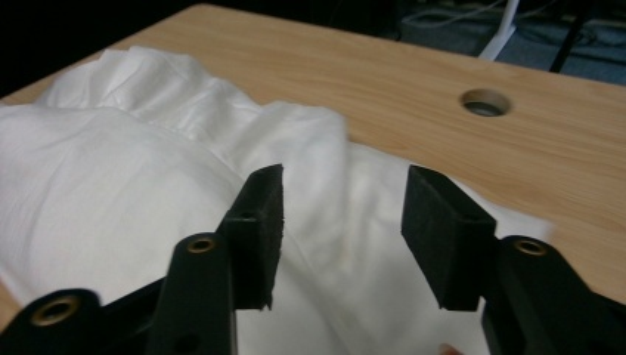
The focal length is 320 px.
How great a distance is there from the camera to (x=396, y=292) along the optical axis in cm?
20.6

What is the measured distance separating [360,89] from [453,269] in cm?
31.6

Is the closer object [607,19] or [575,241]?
[575,241]

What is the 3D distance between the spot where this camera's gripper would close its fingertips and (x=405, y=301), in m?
0.125

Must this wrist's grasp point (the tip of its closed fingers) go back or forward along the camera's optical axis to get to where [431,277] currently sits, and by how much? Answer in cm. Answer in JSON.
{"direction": "back", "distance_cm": 3.0}

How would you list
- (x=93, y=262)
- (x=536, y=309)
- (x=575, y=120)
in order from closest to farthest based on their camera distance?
1. (x=536, y=309)
2. (x=93, y=262)
3. (x=575, y=120)

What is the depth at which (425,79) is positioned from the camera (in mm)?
368

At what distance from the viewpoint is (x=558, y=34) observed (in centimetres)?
161.3

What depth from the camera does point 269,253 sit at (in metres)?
0.080

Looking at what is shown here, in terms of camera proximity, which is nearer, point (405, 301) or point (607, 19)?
point (405, 301)

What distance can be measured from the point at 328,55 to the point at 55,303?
0.419m

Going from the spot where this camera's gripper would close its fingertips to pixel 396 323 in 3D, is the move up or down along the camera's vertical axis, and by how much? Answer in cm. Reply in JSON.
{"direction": "down", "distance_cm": 8.2}

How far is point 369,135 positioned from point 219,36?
33.4cm

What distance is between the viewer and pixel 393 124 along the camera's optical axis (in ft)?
1.042

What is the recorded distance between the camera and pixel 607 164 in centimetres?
25.8

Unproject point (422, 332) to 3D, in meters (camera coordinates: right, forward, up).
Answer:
(0.066, 0.190, -0.092)

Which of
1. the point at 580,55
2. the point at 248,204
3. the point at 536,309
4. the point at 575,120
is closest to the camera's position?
the point at 536,309

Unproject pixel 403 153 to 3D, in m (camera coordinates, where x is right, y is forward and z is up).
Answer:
(0.082, 0.289, 0.022)

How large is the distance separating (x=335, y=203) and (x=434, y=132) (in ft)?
0.432

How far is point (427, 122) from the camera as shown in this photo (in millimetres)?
316

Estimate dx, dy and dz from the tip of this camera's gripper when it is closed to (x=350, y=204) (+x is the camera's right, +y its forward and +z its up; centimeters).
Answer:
(2.0, 13.5, -1.5)

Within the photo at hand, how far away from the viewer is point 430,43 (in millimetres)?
1694

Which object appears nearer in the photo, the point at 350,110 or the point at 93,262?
the point at 93,262

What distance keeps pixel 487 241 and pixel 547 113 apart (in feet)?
1.030

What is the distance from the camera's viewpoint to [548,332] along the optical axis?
47 mm

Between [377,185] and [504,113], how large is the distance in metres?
0.177

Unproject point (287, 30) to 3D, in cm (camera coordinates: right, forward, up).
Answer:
(-3.9, 49.4, 22.6)
